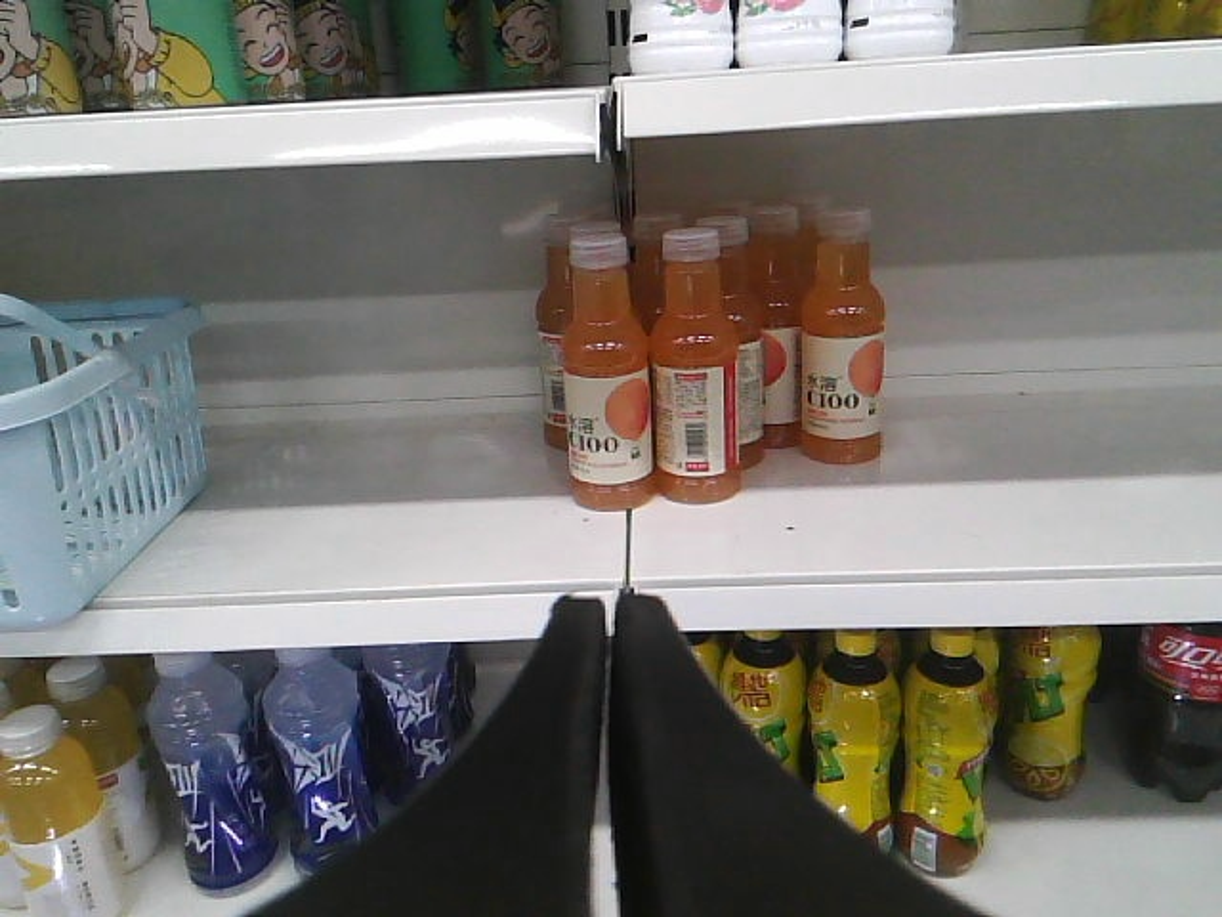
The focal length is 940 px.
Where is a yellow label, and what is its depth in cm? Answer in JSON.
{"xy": [854, 717], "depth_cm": 68.8}
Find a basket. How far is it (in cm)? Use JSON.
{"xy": [100, 415], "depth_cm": 60.6}
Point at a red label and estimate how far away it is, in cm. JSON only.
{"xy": [1180, 660], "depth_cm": 74.7}
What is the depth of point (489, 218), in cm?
85.8
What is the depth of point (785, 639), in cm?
71.9
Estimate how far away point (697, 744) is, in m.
0.082
